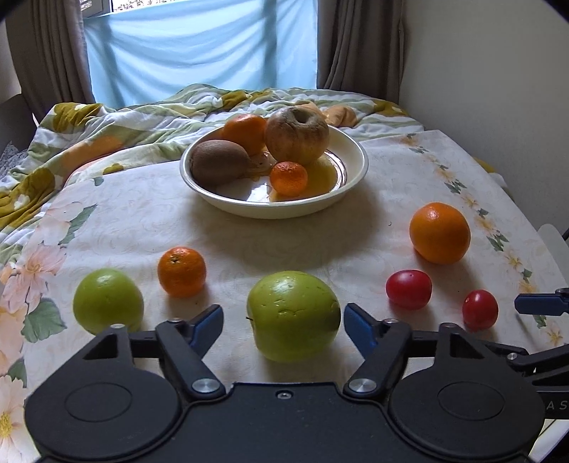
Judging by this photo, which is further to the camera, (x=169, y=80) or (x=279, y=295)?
(x=169, y=80)

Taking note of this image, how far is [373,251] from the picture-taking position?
215 millimetres

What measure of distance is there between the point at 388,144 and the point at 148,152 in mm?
609

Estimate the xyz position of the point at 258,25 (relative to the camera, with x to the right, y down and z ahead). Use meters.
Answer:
(-0.139, -1.173, 1.025)

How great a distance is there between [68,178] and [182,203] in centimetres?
71.6

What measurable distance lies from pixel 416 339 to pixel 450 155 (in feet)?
1.23

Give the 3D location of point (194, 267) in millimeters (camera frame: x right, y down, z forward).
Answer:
(-62, 13, 175)

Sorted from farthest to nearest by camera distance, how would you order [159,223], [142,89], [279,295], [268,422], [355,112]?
[142,89] → [355,112] → [159,223] → [279,295] → [268,422]

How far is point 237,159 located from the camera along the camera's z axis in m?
0.25

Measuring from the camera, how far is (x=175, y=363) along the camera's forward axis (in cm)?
6.9

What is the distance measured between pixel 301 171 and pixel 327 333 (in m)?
0.16

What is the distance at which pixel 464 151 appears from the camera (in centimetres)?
33.7

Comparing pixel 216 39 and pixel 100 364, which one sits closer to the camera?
pixel 100 364

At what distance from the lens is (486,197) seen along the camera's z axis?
0.897 feet

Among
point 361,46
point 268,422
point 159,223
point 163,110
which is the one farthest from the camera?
point 361,46

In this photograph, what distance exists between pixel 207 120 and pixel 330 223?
863 millimetres

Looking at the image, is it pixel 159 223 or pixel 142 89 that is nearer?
pixel 159 223

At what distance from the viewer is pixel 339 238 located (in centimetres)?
22.5

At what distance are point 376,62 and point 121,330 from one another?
5.031 ft

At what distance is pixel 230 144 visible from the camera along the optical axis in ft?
0.83

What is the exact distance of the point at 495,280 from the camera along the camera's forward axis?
0.629 feet

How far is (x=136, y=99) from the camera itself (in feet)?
3.86

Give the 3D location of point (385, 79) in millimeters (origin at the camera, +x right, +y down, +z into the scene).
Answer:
(548, -920, 1153)
